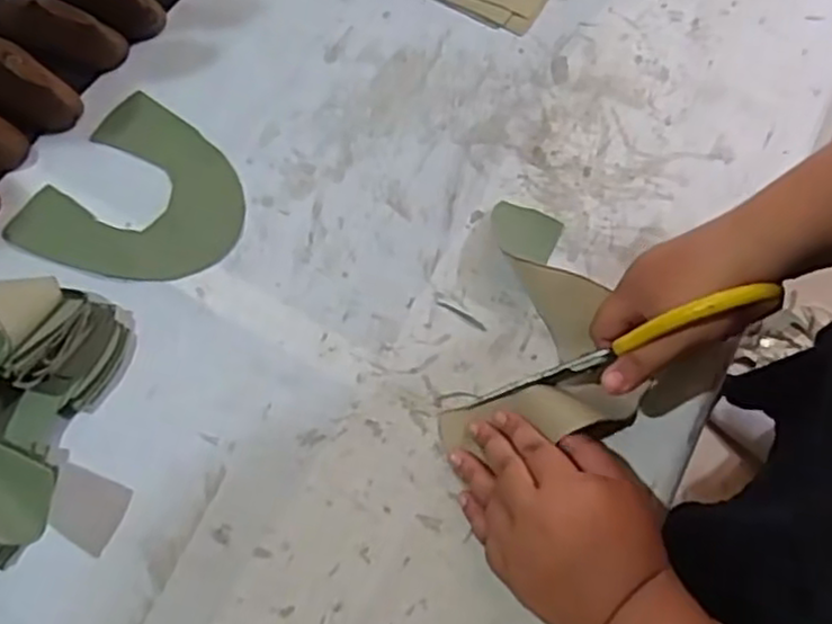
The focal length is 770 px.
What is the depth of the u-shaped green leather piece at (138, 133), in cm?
60.6
